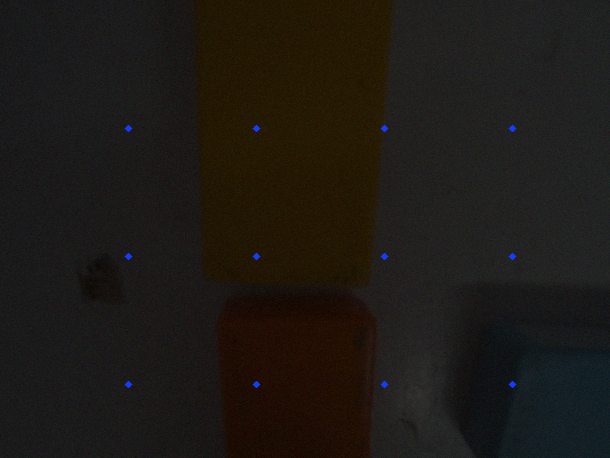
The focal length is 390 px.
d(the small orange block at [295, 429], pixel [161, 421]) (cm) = 4
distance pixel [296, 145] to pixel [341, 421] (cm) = 5
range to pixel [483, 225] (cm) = 8
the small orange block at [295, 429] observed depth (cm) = 7
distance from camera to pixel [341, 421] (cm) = 7
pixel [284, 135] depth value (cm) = 6
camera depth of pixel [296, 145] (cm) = 6
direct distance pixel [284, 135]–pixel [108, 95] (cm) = 4
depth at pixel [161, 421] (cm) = 8
